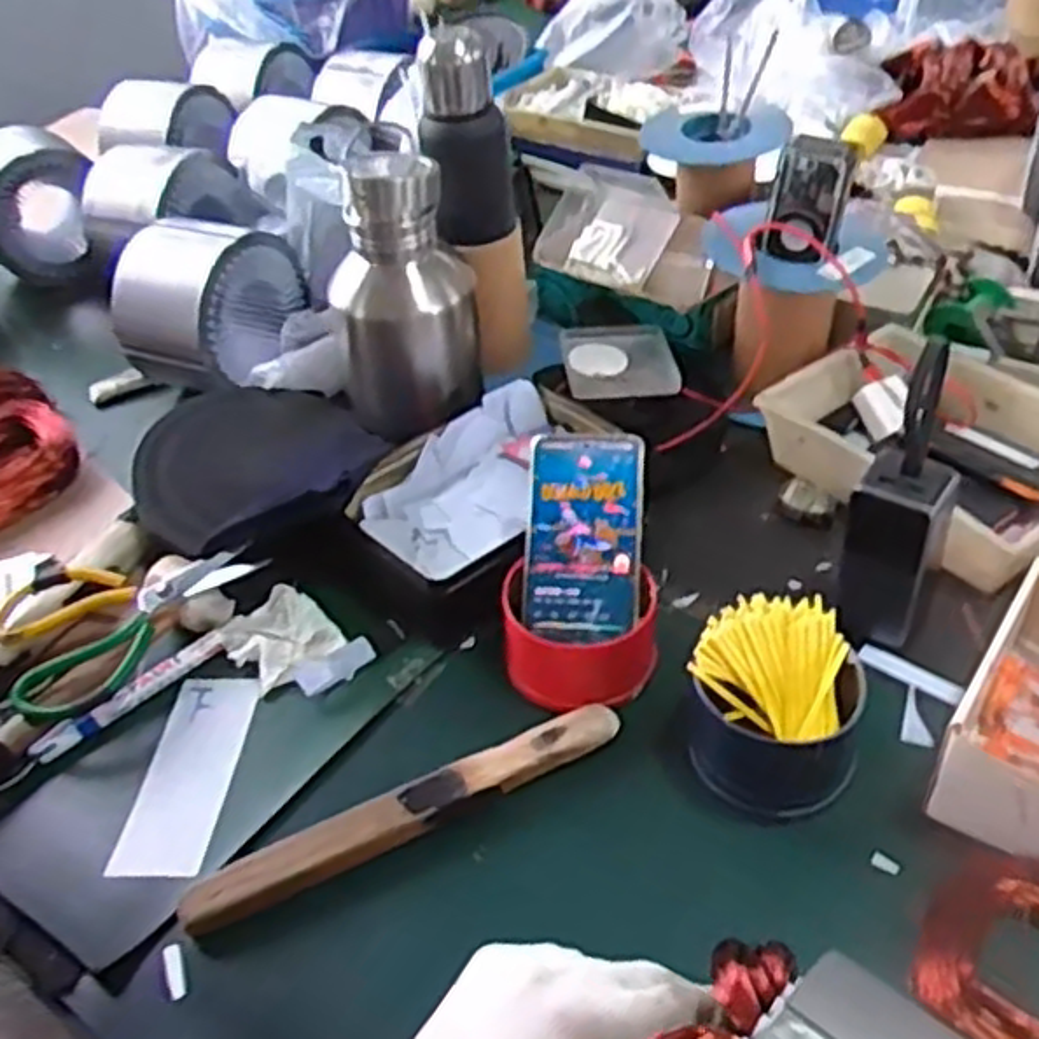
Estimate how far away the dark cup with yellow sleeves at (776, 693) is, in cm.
62.8
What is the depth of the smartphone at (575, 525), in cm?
70.3
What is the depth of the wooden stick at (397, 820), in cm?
62.3
